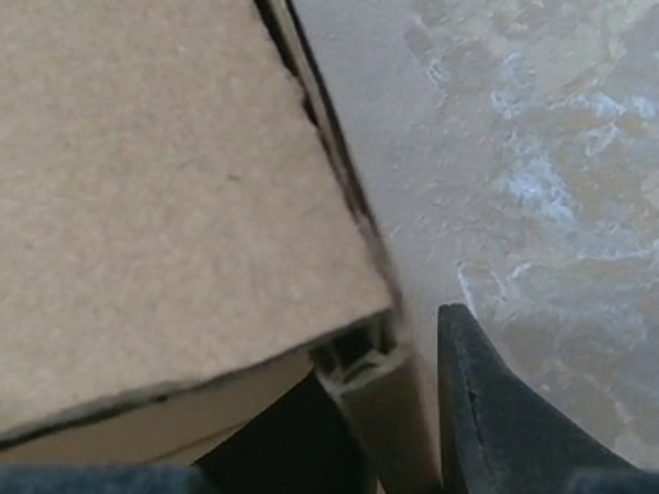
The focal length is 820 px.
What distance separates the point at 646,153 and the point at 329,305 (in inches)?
6.64

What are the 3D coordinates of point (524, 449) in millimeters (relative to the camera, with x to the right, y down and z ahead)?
(20, 20, 81)

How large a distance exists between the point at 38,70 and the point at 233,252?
0.114 ft

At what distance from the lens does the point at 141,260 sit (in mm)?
89

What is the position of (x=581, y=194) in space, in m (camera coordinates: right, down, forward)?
(0.071, -0.015, 0.225)

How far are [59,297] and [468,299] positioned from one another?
0.153 meters

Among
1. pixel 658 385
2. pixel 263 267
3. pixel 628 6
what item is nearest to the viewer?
pixel 263 267

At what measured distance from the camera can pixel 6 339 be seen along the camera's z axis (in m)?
0.090

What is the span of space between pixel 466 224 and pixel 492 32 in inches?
2.43

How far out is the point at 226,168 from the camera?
90mm

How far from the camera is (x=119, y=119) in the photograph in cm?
9.5

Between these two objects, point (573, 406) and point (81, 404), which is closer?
point (81, 404)

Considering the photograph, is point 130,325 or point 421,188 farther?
point 421,188

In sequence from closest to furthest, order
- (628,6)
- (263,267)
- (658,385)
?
1. (263,267)
2. (658,385)
3. (628,6)

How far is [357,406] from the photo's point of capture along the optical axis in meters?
0.090

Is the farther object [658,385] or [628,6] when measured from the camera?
[628,6]

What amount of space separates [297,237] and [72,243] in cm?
2.5

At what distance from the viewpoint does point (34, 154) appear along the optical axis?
0.097 metres

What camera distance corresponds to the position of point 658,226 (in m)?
0.216

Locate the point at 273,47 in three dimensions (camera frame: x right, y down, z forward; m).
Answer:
(-0.006, -0.023, 0.094)

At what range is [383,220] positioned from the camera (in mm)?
241

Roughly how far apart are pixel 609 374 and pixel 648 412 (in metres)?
0.014

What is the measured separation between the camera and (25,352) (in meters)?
0.089
